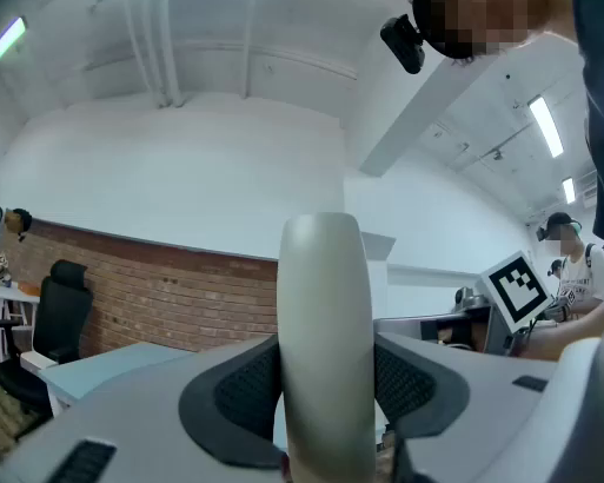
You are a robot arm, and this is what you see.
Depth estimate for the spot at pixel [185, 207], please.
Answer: approx. 1.12 m
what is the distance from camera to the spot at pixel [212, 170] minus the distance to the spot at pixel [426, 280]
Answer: approx. -0.22 m
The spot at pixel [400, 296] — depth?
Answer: approx. 1.36 m
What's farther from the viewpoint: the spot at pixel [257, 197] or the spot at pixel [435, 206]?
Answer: the spot at pixel [435, 206]
